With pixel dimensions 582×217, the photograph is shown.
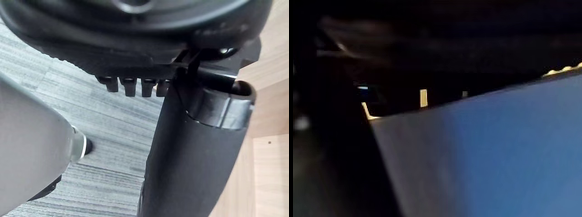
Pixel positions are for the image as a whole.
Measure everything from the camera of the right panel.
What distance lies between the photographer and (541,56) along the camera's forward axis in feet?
0.205

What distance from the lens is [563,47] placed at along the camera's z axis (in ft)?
0.202

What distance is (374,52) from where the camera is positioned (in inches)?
2.34

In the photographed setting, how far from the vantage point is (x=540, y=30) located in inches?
2.23

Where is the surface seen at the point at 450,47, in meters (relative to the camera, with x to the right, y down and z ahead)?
(0.003, -0.012, 0.059)

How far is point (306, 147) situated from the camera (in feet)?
0.160

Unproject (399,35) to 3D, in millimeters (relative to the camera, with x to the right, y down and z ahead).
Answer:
(-7, -14, 55)

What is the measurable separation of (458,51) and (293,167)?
3.9 cm

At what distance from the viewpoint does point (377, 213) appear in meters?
0.061

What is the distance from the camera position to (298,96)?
49mm

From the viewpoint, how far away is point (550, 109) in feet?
0.216

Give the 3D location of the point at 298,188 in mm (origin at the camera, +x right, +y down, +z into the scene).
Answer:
(-26, 15, 50)

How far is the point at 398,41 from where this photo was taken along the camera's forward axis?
0.056 m

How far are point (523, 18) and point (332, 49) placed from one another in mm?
38
